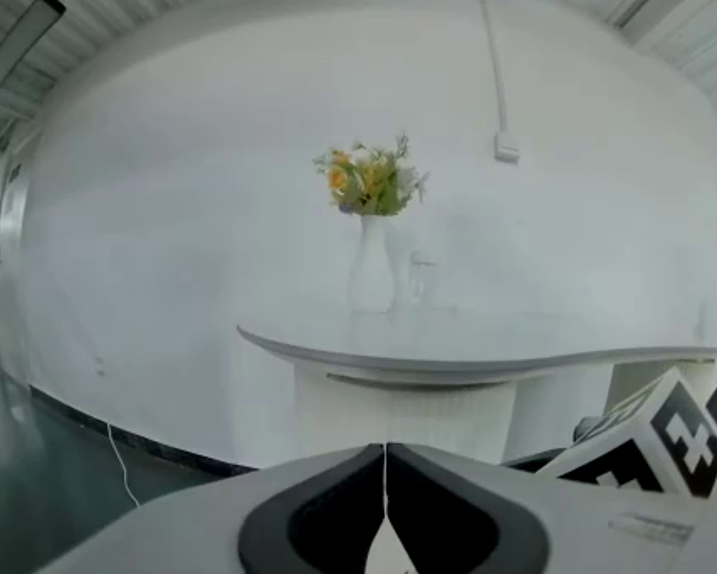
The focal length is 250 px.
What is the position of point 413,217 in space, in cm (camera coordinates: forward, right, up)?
(79.6, 17.4, 22.7)

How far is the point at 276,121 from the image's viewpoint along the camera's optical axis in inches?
34.11

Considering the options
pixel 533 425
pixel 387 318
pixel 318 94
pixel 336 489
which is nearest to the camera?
pixel 336 489

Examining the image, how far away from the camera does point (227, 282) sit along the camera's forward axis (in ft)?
2.809

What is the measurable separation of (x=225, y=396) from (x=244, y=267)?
47.8cm

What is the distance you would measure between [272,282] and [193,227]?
1.310 feet

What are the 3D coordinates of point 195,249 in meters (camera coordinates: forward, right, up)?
(0.878, -0.603, 0.150)

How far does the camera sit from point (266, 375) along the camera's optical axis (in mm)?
827

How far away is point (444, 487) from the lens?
0.060 m

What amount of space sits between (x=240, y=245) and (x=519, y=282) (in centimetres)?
95.3

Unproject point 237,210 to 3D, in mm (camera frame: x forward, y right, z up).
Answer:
(864, -427, 274)

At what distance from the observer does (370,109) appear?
2.721 ft

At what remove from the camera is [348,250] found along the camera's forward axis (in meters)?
0.812

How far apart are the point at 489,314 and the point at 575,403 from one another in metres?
0.528

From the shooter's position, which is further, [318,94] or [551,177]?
[318,94]

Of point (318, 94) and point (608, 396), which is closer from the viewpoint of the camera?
point (608, 396)

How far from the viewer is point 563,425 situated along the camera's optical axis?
0.680 m

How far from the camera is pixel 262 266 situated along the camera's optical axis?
843mm

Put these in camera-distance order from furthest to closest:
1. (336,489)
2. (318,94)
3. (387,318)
1. (318,94)
2. (387,318)
3. (336,489)

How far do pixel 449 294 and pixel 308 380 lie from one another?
56.0cm

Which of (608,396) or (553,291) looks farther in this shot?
(553,291)

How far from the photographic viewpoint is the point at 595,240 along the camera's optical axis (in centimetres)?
71.5

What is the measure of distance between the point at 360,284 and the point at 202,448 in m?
0.996
